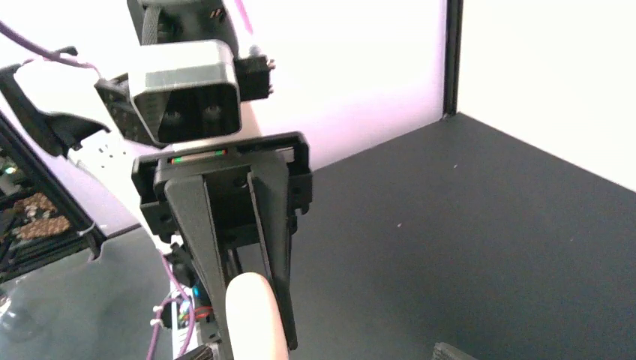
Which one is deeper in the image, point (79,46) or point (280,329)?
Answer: Point (79,46) is more distant.
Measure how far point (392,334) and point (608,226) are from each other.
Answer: It's about 41.3cm.
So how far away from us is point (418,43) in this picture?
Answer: 84.4cm or so.
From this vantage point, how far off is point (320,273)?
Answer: It's 58.1cm away.
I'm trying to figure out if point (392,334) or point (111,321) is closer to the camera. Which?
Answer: Point (392,334) is in front.
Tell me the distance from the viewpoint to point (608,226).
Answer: Estimated at 53.9cm.
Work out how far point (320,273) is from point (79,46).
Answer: Best guess: 59.9cm.
